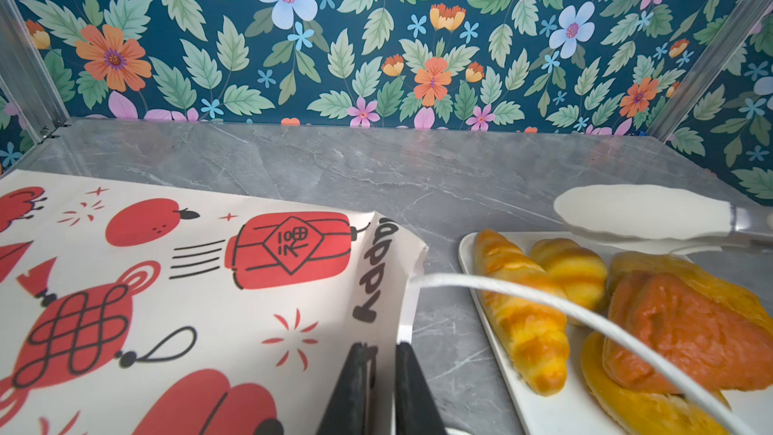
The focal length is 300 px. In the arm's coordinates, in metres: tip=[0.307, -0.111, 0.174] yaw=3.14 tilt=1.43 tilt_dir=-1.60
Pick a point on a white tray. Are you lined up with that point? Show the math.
White tray: pixel (567, 428)
Spot straight below the gripper: (379, 363)
Offset right in the image: about 0.168 m
Offset up in the image: about 0.040 m, ignoring height (the point only appears below the landing spot because of the viewpoint)
Image right, in the arm's axes = (cos(yaw), sin(yaw)) = (cos(3.14), sin(3.14)) = (-1.000, 0.002)
Image up, in the arm's axes = (-sin(yaw), cos(yaw)) = (-0.002, -1.000)
Move = offset right * image right + offset up * image up = 0.168 * (-1.000, 0.002) + 0.040 * (-0.002, -1.000) = (-0.168, -0.040) m
Target = tip + move = (0.307, -0.111) + (-0.168, -0.040) = (0.139, -0.151) m
Distance to move = sqrt((-0.168)^2 + (-0.040)^2) = 0.173 m
Lined up (within 0.02 m)? 0.173 >= 0.02, so no
